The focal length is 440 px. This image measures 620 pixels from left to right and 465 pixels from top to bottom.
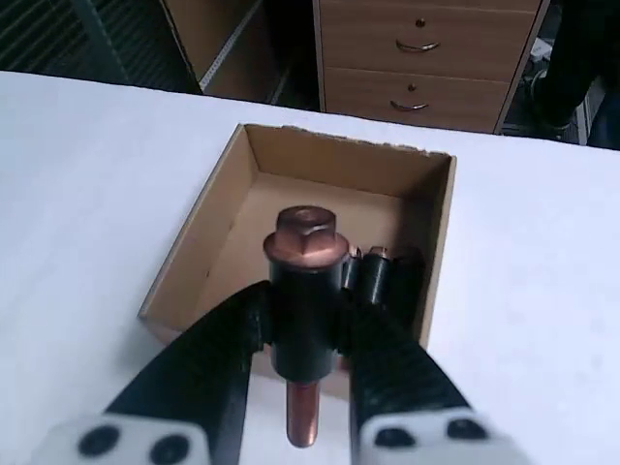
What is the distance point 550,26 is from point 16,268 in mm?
1821

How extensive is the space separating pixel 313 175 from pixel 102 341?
0.186 metres

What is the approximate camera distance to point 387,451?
0.073 metres

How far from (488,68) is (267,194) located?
2.802ft

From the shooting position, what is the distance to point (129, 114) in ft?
1.339

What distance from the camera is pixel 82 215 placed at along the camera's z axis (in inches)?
13.64

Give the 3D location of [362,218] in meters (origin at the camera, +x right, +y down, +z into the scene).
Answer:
(0.033, -0.011, 0.323)

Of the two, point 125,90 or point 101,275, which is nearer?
point 101,275

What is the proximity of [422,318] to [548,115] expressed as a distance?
127.0 cm

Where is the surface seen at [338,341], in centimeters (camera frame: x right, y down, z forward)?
(0.6, 3.2, 13.0)

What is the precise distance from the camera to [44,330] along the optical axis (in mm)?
288

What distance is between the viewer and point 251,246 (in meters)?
0.320

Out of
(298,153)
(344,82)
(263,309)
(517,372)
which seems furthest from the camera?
(344,82)

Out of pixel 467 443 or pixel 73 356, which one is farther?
pixel 73 356

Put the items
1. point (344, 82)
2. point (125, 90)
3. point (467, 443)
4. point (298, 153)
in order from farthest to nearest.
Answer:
point (344, 82)
point (125, 90)
point (298, 153)
point (467, 443)

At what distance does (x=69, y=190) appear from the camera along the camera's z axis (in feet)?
1.187

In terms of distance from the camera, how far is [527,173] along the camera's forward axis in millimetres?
336

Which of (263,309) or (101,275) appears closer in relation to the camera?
(263,309)

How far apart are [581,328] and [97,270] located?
12.78 inches

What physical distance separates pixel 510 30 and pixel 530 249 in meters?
0.795

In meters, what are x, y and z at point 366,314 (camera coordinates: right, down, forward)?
(0.013, 0.022, 0.118)

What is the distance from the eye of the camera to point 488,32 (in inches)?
36.60

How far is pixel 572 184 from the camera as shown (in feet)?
1.074
